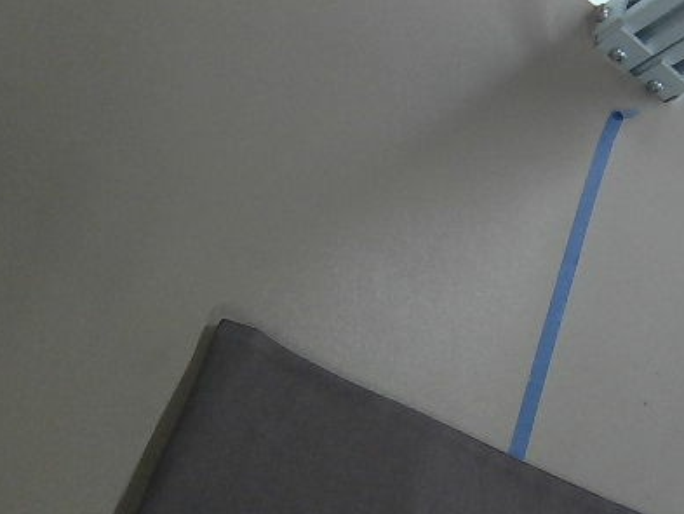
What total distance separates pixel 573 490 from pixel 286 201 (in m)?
0.203

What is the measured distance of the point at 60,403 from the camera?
0.304m

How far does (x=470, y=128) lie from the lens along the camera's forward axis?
16.82 inches

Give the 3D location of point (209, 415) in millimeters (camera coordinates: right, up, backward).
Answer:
(-53, -63, -325)

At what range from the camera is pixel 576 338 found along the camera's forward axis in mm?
424

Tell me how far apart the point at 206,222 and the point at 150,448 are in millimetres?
96

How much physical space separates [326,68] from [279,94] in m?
0.031

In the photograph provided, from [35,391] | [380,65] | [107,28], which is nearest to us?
[35,391]

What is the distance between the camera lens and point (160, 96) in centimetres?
35.5

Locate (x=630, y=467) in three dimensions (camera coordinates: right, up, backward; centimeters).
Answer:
(15.4, -11.3, -41.7)

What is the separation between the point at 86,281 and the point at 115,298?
0.50 inches

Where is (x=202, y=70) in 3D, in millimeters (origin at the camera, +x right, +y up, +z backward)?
(-60, 81, -367)

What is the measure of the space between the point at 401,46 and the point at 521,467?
0.724 ft

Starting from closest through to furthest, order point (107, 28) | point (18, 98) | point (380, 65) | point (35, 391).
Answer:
1. point (35, 391)
2. point (18, 98)
3. point (107, 28)
4. point (380, 65)

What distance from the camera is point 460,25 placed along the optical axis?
1.454ft

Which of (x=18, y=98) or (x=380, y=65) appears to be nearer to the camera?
(x=18, y=98)

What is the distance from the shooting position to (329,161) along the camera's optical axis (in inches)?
15.09

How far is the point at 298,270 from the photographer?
0.361 metres

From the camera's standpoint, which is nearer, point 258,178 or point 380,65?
point 258,178

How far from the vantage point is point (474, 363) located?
0.391m

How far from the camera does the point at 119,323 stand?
321 millimetres

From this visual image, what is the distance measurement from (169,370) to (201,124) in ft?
0.353

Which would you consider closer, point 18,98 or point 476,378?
point 18,98
